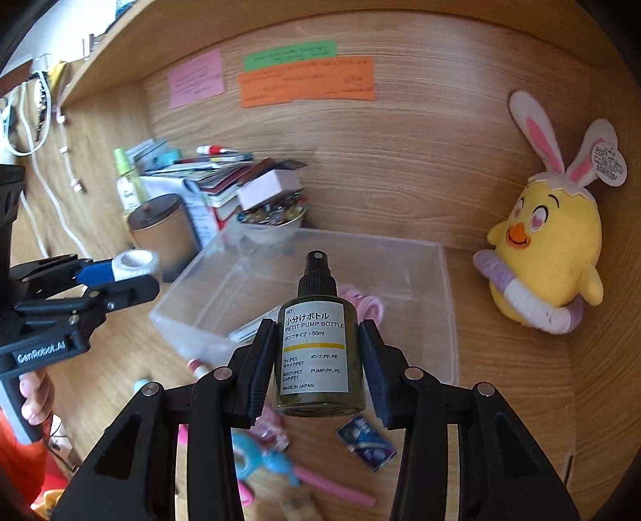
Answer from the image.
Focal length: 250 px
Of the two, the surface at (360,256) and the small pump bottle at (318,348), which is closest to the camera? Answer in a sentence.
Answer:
The small pump bottle at (318,348) is nearer the lens.
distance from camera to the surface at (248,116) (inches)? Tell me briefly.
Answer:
Somewhere near 13.2 inches.
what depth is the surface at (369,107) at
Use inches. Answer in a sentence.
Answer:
The surface at (369,107) sits about 10.7 inches away.
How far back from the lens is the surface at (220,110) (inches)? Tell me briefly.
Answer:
Approximately 13.4 inches.
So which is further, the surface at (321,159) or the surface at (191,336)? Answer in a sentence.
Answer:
The surface at (321,159) is deeper.
